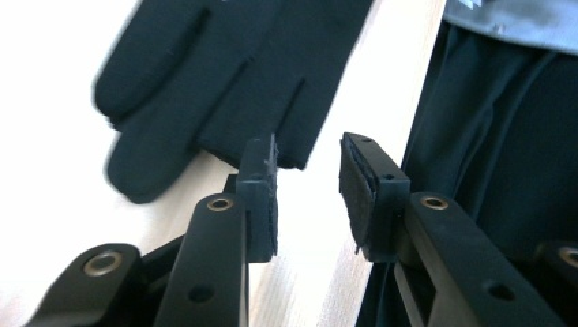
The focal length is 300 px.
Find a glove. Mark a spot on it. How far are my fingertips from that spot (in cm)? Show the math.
Where the fingertips would meet: at (302, 150), depth ≈ 10.8 cm
Glove: at (211, 104), depth ≈ 14.1 cm
Ahead = object depth − fingertip depth = 14.1 − 10.8 = 3.3 cm
Right of the fingertips ≈ -4.1 cm
Down from the fingertips ≈ -2.4 cm
Distance = √(ahead² + right² + down²) = √(3.3² + (-4.1)² + (-2.4)²) = 5.8 cm
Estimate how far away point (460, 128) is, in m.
0.207
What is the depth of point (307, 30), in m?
0.159
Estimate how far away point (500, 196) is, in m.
0.197
